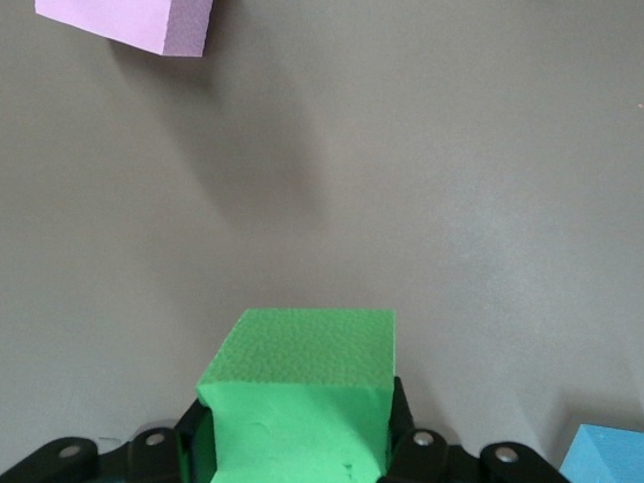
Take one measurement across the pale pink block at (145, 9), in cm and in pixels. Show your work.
Actual span: about 8.3 cm
Opposite edges: (36, 9), (209, 9)
Span in pixels = 209 - 36 = 173 px
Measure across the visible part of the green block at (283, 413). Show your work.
Actual span: about 5.1 cm
Opposite edges: (214, 413), (389, 413)
Span in pixels = 389 - 214 = 175 px
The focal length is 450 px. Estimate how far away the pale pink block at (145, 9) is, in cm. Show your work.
Distance from the camera = focal length * actual span / span in pixels = 450 * 8.3 / 173 = 21.6 cm
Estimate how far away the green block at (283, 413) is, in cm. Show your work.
Distance from the camera = focal length * actual span / span in pixels = 450 * 5.1 / 175 = 13.1 cm
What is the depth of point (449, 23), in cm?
25.2
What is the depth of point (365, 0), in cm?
25.0
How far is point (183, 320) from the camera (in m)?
0.341
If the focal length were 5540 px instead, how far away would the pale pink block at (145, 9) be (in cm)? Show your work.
Distance from the camera = focal length * actual span / span in pixels = 5540 * 8.3 / 173 = 265.8 cm
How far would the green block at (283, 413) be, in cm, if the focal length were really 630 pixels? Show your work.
Distance from the camera = focal length * actual span / span in pixels = 630 * 5.1 / 175 = 18.4 cm
